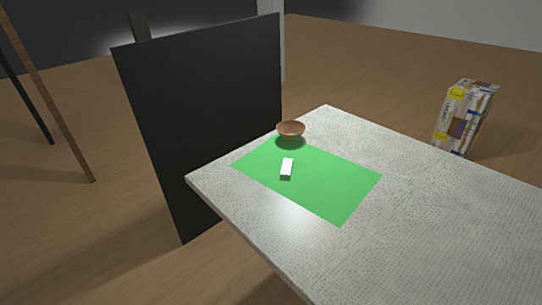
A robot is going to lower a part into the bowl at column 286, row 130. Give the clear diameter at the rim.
Approx. 105 mm

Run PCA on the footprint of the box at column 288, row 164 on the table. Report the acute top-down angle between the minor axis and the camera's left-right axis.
Approx. 11 degrees

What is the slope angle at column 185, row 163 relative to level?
Approx. 90 degrees

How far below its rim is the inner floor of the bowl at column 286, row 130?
Approx. 43 mm

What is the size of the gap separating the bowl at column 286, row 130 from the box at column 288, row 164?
Approx. 97 mm

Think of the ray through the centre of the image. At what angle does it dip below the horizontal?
Approx. 36 degrees

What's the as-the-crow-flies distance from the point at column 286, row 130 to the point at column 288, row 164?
Approx. 210 mm

